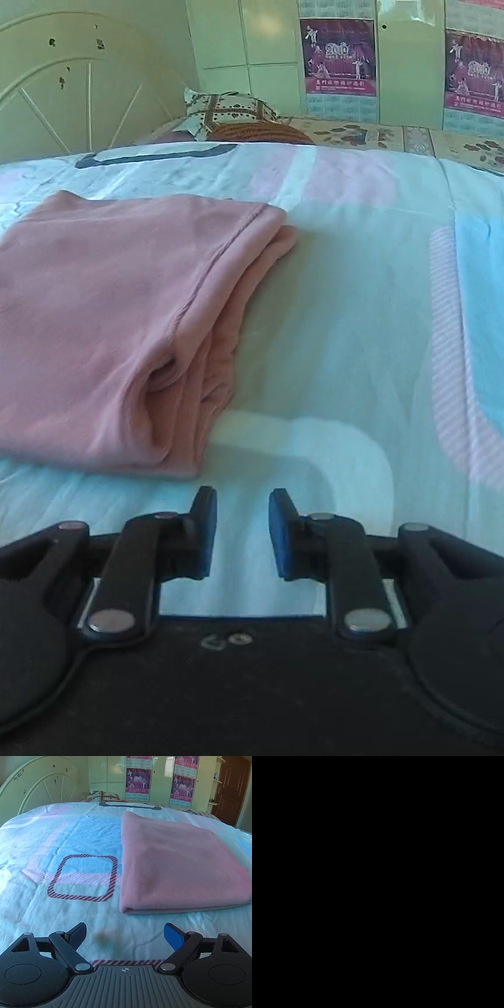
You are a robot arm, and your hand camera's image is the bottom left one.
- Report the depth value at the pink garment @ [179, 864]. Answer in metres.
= 0.209
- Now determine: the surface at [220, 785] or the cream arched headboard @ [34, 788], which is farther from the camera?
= surface at [220, 785]
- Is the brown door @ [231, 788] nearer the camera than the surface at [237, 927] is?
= nope
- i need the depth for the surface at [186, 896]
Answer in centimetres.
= 17.5
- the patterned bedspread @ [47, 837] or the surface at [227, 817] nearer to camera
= patterned bedspread @ [47, 837]
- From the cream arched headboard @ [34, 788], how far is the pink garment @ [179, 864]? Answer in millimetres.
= 1086
